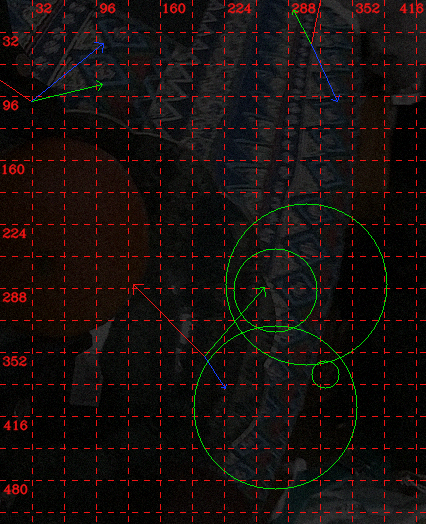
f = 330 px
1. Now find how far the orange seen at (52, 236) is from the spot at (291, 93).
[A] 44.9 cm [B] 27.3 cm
[B]
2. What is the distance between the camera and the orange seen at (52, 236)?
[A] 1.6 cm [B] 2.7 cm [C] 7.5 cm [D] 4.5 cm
[C]
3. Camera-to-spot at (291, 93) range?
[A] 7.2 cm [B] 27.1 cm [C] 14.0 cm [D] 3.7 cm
[B]
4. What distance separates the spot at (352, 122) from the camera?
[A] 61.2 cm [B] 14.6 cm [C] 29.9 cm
[C]
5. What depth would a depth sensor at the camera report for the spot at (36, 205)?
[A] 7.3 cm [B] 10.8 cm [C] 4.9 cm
[A]
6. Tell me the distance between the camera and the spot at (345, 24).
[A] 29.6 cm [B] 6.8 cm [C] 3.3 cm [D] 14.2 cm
[A]
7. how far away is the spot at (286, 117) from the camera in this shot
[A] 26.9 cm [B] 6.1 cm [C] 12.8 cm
[A]
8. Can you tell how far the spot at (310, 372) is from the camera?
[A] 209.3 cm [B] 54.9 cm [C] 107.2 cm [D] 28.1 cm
[D]
